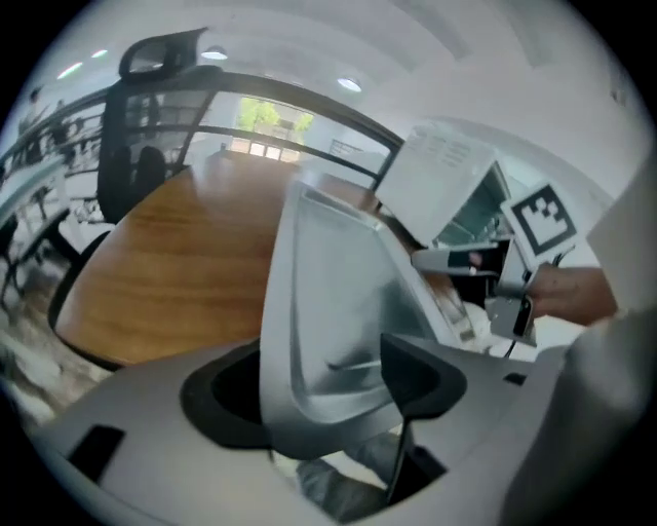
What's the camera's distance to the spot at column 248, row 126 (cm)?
51.2 cm or so.
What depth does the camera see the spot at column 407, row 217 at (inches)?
About 13.4 in from the camera.
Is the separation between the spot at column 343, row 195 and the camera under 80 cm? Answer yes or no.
yes
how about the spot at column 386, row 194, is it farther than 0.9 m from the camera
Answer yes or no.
no
